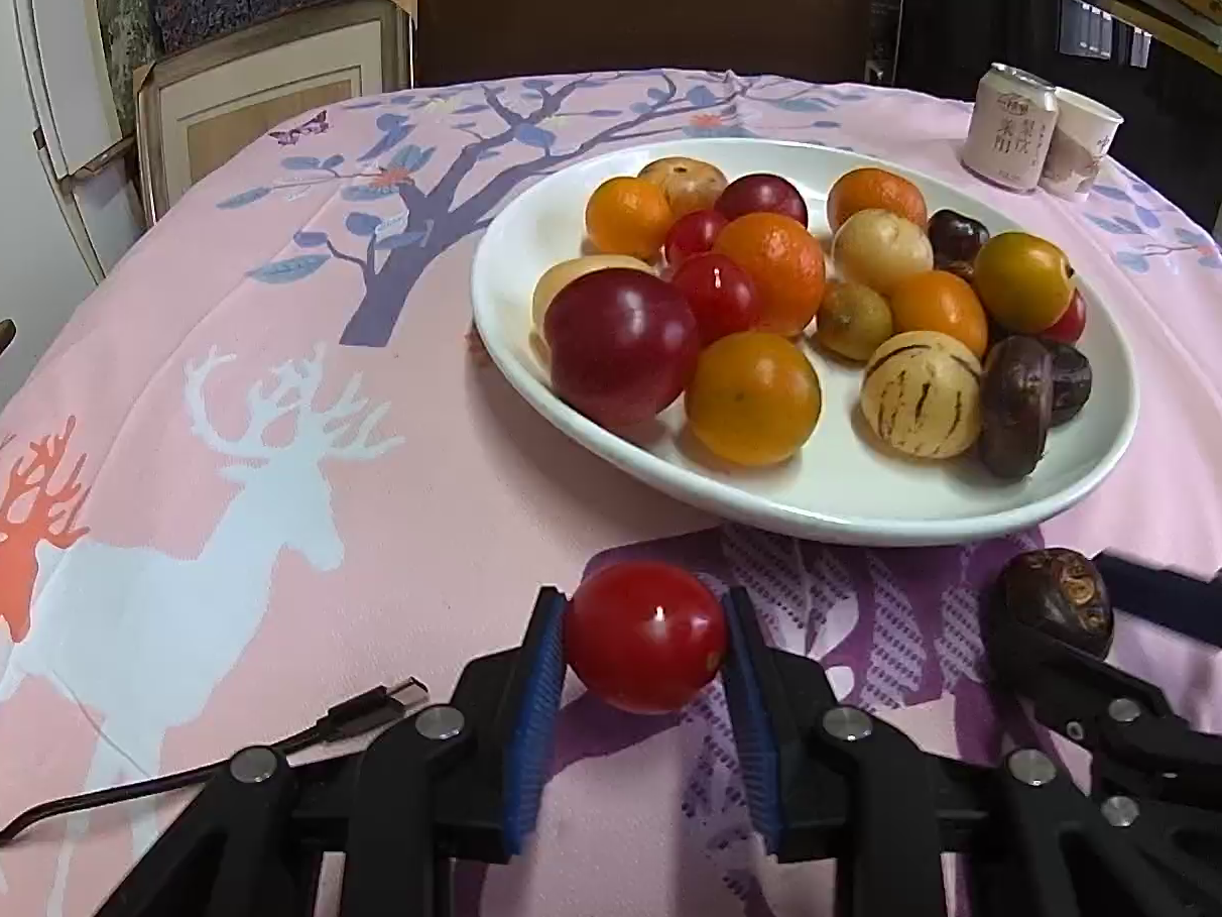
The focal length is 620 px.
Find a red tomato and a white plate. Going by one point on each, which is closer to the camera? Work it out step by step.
Red tomato: pixel (647, 636), depth ~ 10.5 cm
White plate: pixel (1094, 457), depth ~ 15.1 cm
Comparison: 10.5 < 15.1
Closer: red tomato
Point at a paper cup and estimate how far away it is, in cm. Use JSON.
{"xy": [1084, 142], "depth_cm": 34.3}
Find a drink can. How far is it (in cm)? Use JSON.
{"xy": [1010, 129], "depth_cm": 34.5}
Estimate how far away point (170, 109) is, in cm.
83.3
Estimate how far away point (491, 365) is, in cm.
22.0
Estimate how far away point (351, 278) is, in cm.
26.3
